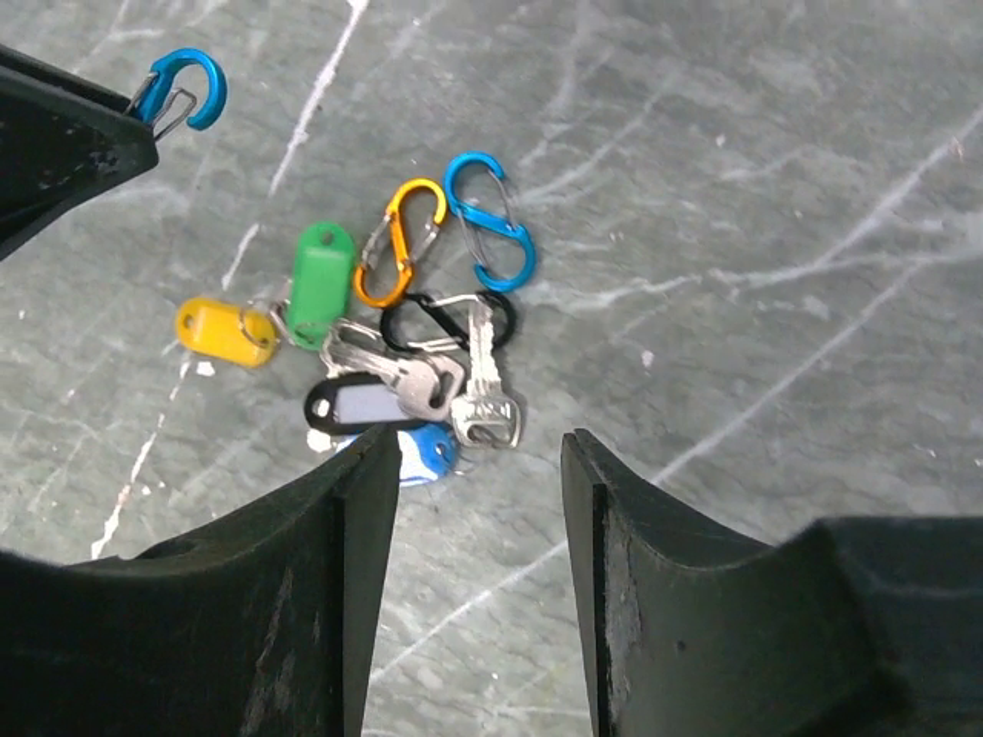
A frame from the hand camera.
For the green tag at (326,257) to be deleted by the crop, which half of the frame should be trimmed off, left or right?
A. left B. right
A. left
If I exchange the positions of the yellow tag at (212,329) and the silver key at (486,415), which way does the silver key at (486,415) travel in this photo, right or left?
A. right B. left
B. left
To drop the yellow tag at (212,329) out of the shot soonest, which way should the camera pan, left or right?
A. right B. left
A. right
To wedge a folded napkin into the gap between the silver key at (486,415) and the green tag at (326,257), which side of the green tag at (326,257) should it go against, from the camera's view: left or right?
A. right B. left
A. right
